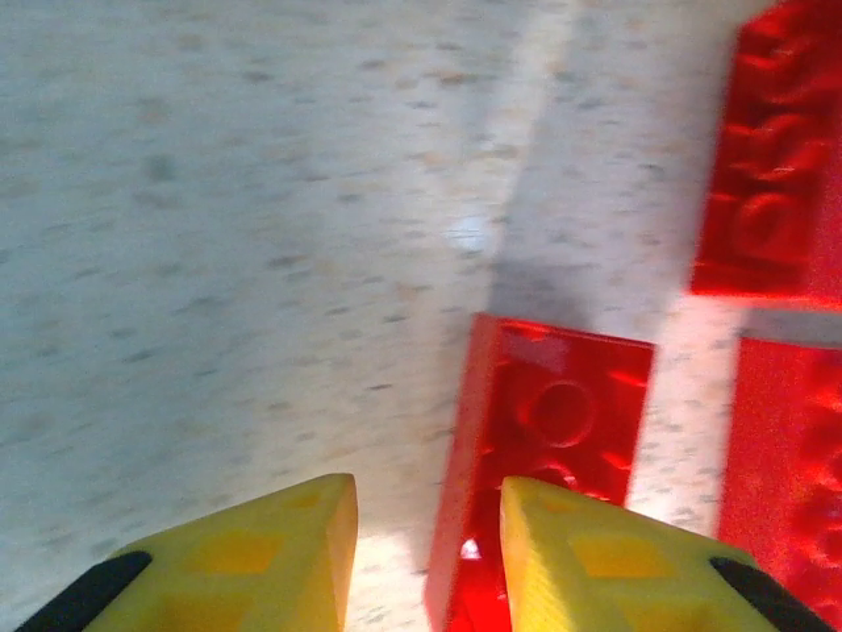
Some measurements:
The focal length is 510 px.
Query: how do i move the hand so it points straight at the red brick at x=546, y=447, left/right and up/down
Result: Right by 2.2 cm, up by 0.9 cm
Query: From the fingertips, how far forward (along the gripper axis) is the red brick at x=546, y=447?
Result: Approximately 0.5 cm
